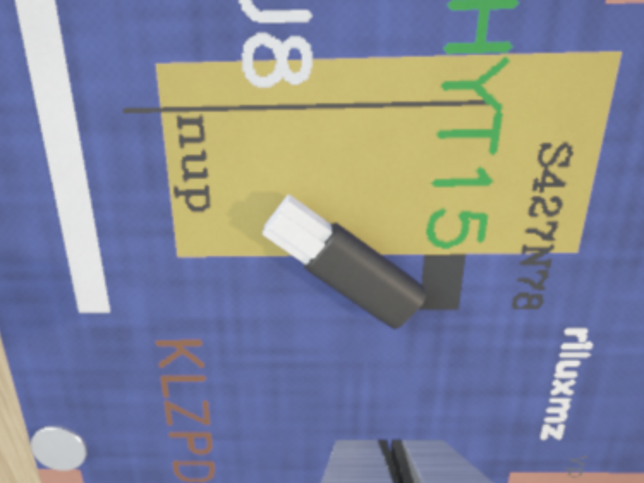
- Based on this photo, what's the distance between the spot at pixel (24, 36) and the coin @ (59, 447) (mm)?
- approximately 134mm
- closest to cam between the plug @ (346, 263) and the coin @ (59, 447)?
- the plug
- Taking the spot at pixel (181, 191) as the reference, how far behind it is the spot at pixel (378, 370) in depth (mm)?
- approximately 24mm
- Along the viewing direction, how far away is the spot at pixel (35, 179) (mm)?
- approximately 152mm
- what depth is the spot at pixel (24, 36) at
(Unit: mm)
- approximately 139mm
